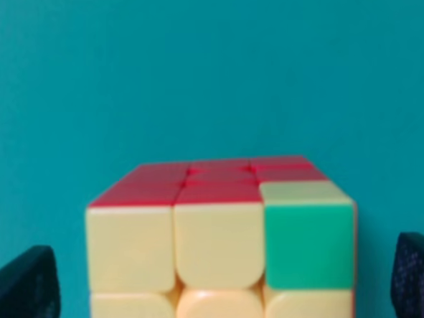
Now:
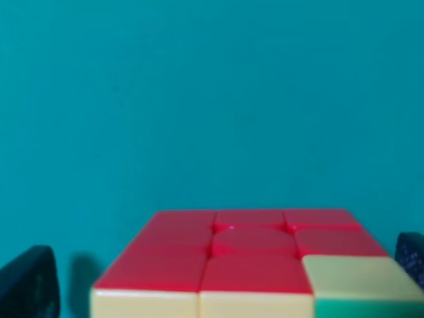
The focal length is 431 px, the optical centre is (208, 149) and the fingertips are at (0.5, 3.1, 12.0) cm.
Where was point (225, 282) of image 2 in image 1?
[194, 199]
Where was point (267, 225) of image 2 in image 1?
[234, 168]
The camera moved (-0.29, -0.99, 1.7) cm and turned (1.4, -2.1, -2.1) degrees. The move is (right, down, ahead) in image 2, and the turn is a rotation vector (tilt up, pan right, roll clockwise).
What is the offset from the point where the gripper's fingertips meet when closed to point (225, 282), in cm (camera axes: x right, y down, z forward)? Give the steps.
Match in image 1: (194, 199)
Lens distortion: small
Corrected for the turn = (194, 199) rotated by (-1.4, 2.1, 2.1) degrees = (208, 209)
Disparity in y = 209 − 282 = -73 px
Pixels from centre = 209 − 149 = 60 px
Depth = (focal length × move down − pixels from centre × move ahead) / disparity = (431 × (-0.99) − 60 × 1.7) / (-73) = (-426.69 − 102) / (-73) = -528.69 / (-73) = 7.2 cm
Right of the camera = (x − centre x) × depth / focal length = (225 − 208) × 7.2 / 431 = 0.3 cm
Down from the camera = (y − centre y) × depth / focal length = (282 − 149) × 7.2 / 431 = 2.2 cm
Offset = (right, down, depth) − fingertips = (0.3, 2.2, 7.2) − (0.5, 3.1, 12.0) = (-0.2, -0.9, -4.8) cm
Between the fingers? no
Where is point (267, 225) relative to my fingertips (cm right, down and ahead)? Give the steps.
Match in image 1: (234, 168)
Lens distortion: small
Corrected for the turn = (234, 168) rotated by (-1.4, 2.1, 2.1) degrees = (249, 180)
Disparity in y = 180 − 225 = -45 px
Pixels from centre = 180 − 149 = 31 px
Depth = (focal length × move down − pixels from centre × move ahead) / disparity = (431 × (-0.99) − 31 × 1.7) / (-45) = (-426.69 − 52.7) / (-45) = -479.39 / (-45) = 10.7 cm
Right of the camera = (x − centre x) × depth / focal length = (267 − 208) × 10.7 / 431 = 1.5 cm
Down from the camera = (y − centre y) × depth / focal length = (225 − 149) × 10.7 / 431 = 1.9 cm
Offset = (right, down, depth) − fingertips = (1.5, 1.9, 10.7) − (0.5, 3.1, 12.0) = (1.0, -1.2, -1.3) cm
Between the fingers? maybe
